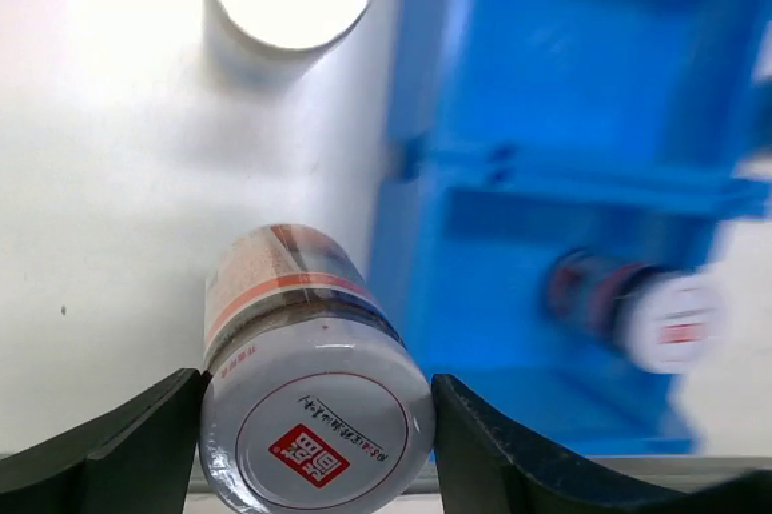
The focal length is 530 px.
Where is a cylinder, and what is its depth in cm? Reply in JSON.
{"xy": [319, 406], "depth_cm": 12.3}
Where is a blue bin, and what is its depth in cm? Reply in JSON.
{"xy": [633, 90], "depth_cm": 36.1}
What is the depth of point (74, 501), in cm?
7.8
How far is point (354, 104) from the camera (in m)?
0.327
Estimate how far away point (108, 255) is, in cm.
32.0
